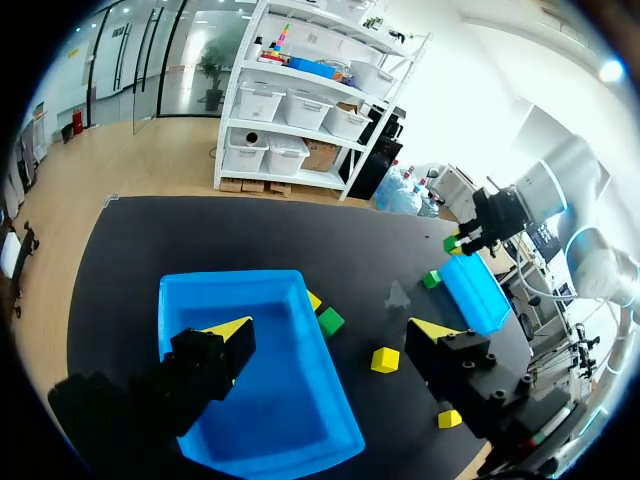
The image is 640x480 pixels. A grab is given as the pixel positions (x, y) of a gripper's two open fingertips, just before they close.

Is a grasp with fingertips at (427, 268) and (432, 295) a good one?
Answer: Yes

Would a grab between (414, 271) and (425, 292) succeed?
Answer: No

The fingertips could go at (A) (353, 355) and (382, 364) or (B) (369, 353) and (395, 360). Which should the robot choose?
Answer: B

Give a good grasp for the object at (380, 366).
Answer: [[371, 383], [391, 342]]

